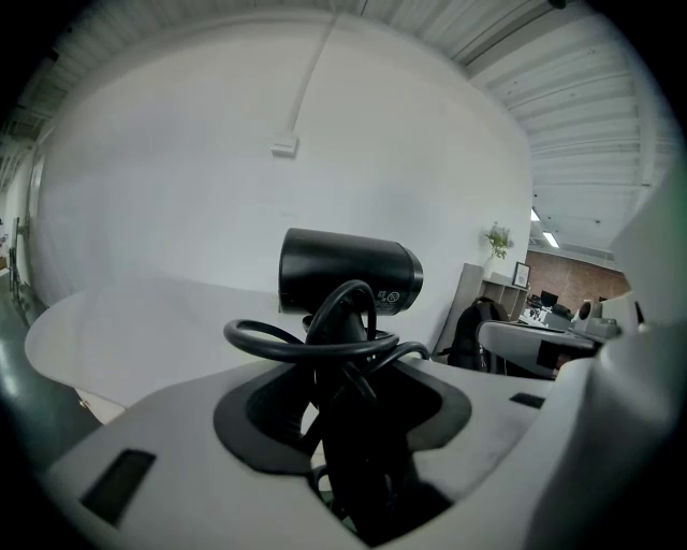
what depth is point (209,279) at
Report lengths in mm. That's 538 millimetres.
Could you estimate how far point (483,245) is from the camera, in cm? Somewhere near 83.6 centimetres.
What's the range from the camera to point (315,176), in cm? It's 54.5 centimetres away.
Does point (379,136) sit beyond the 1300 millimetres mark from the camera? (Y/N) N
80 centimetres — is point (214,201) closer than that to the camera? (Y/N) Y
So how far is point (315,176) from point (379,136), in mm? It comes to 334 millimetres.
